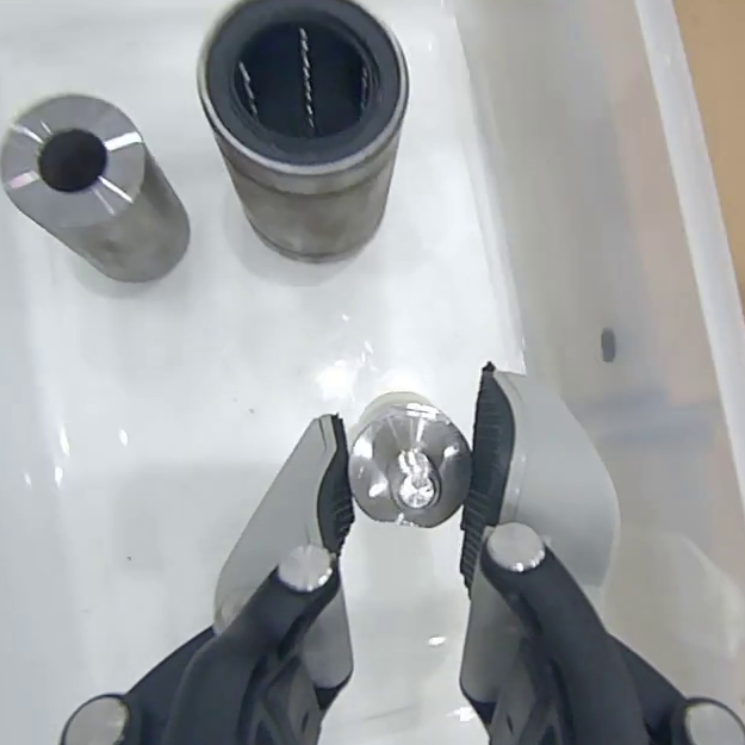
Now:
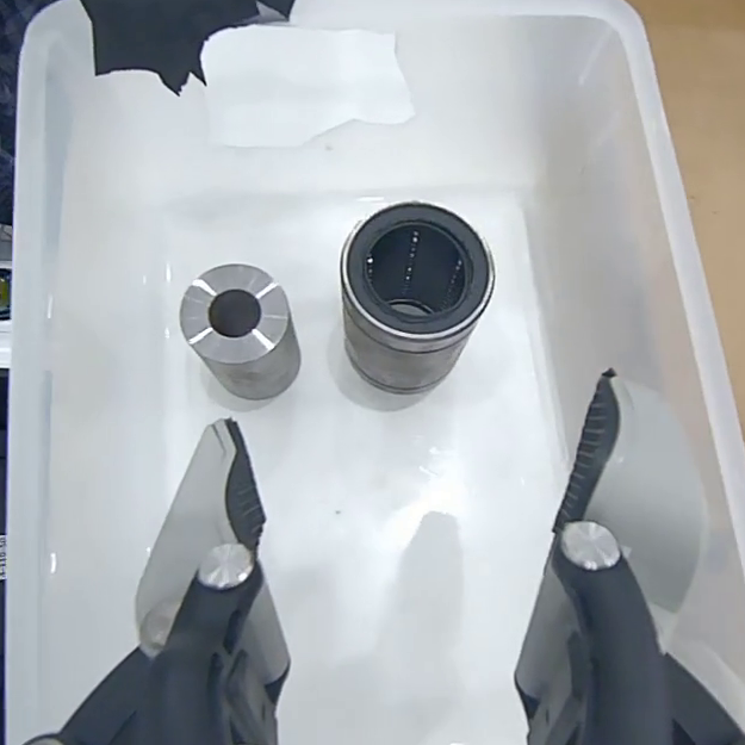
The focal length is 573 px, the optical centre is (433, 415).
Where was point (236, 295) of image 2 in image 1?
[77, 138]
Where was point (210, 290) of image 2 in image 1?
[39, 133]
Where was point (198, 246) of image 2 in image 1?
[44, 90]
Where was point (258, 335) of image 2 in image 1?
[107, 186]
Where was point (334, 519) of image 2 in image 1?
[250, 417]
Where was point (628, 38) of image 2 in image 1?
out of view
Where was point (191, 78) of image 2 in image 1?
out of view
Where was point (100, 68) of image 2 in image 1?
out of view
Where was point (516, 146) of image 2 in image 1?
out of view
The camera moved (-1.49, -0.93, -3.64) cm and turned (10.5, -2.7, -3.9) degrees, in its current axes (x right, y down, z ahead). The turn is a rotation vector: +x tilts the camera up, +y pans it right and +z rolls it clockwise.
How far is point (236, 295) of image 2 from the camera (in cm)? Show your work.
Match in image 1: (77, 138)
Lens distortion: too large to triangulate
Depth ≈ 20.2 cm
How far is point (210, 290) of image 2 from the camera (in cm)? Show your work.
Match in image 1: (39, 133)
Lens distortion: too large to triangulate
Depth ≈ 20.0 cm
